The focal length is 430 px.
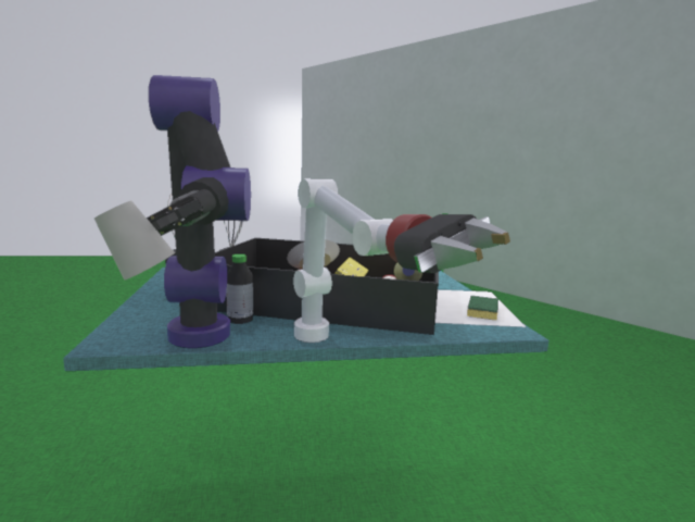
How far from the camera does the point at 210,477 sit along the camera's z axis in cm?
159.7

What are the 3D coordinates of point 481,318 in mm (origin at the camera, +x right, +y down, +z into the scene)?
(337, 143, 1066)

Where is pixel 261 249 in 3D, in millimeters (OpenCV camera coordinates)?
(-288, -38, 1420)

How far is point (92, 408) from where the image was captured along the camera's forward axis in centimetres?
201.4

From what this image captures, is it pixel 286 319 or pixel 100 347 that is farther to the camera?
pixel 286 319

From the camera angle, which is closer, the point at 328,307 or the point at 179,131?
the point at 179,131

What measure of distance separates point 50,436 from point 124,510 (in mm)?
631

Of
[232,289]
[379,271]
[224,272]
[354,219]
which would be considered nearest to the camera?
[354,219]

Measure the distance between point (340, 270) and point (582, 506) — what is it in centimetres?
131.1

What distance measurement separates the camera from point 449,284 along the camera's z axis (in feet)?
4.533

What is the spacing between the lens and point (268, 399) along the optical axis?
2142mm

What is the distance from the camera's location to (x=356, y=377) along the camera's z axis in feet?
7.860

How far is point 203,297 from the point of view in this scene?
0.840m

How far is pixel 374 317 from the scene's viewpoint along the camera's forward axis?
971 mm

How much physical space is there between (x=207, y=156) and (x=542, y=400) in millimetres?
2156

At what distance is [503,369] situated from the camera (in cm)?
256.6

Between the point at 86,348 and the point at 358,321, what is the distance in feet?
1.823
